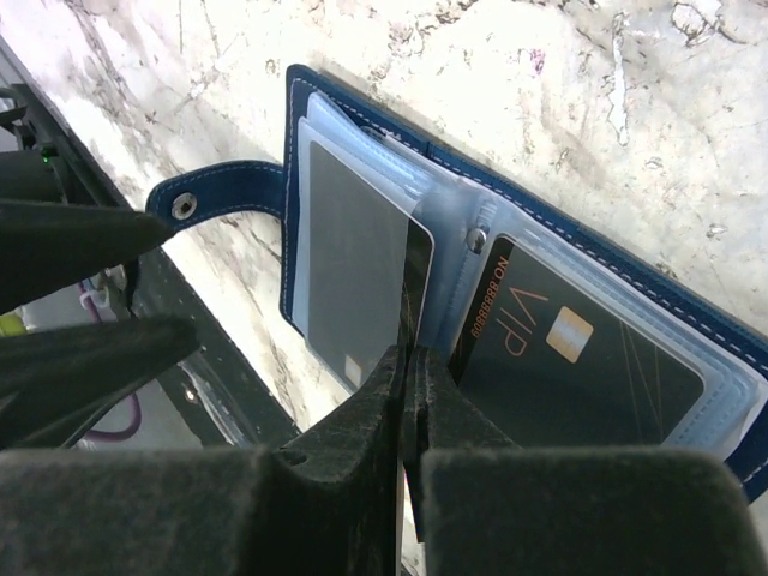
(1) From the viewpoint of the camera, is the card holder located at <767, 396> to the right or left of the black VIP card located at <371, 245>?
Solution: Right
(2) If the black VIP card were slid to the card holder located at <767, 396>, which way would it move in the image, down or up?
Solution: Down
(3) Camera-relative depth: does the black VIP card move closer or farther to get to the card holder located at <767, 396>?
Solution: Closer
